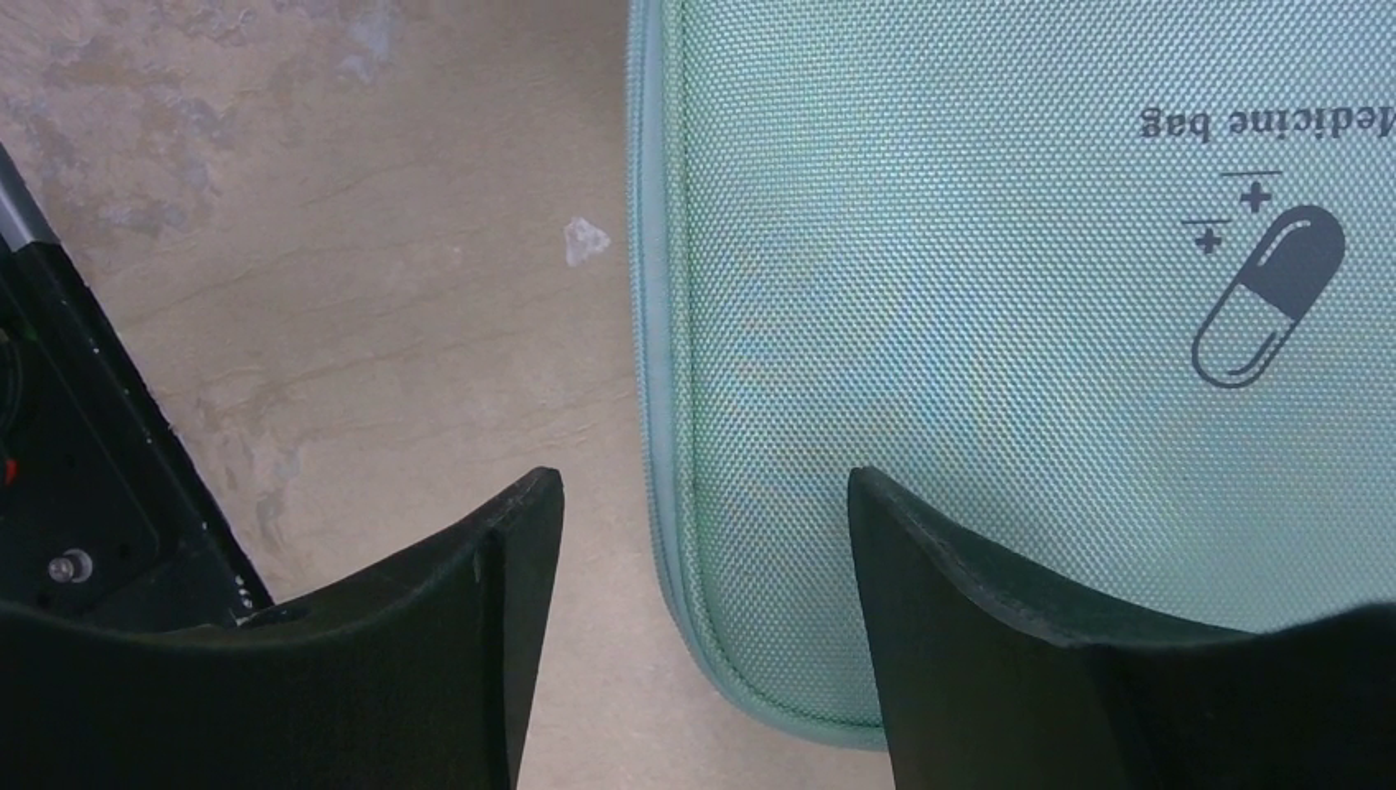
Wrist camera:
Q1. Give me the depth of the mint-green woven-fabric medicine kit. Report lengths in mm. Reply in plain English.
A1. Roughly 148 mm.

Q2. how wide would u say the pill icon is
Report lengths in mm. Reply in plain English.
A2. Something like 16 mm.

Q3. Quick one: depth of the pill icon, in mm? Reply in plain English.
A3. Looks like 143 mm.

Q4. Determine the length of the pill icon. Report lengths in mm. Reply in plain English.
A4. About 41 mm, I think.

